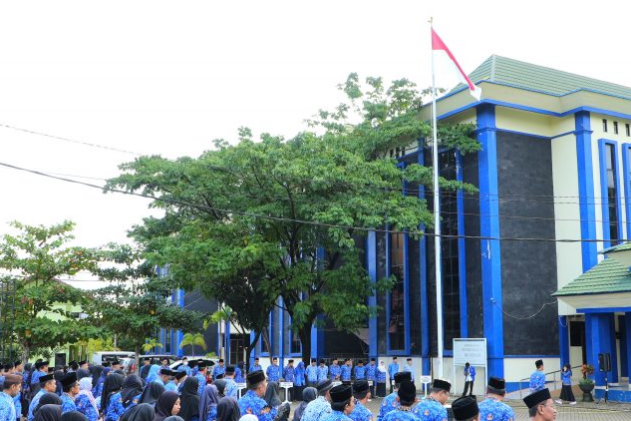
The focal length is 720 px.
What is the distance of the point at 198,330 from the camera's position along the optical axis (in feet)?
136

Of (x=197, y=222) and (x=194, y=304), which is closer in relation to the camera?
(x=197, y=222)

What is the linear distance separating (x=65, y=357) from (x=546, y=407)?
141ft

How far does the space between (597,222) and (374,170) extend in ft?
33.0

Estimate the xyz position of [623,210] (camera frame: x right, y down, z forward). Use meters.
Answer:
(13.47, 0.02, 31.31)

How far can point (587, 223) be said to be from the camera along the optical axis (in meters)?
30.8

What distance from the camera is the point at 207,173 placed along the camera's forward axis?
28.8 metres

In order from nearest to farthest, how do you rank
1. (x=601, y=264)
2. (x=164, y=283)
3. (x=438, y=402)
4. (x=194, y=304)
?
(x=438, y=402), (x=601, y=264), (x=164, y=283), (x=194, y=304)

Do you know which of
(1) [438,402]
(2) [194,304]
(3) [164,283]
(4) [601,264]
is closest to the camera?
(1) [438,402]

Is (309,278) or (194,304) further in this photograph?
(194,304)

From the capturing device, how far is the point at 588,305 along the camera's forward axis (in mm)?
26002

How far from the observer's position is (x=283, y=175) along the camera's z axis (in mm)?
27814

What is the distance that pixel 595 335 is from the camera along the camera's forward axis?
85.9 ft

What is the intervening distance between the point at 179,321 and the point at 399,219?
12.6 metres

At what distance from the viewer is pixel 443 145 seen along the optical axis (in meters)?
30.9

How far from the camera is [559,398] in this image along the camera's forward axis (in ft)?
88.3

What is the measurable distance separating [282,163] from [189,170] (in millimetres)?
4043

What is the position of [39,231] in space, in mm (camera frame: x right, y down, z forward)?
(-11415, 888, 29782)

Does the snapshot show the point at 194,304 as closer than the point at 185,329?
No

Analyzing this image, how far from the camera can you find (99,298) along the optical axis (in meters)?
32.6

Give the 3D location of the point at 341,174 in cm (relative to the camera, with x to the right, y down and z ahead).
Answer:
(101, -141, 2789)

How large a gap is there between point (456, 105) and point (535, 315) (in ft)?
31.7

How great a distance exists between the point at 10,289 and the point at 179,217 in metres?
7.40
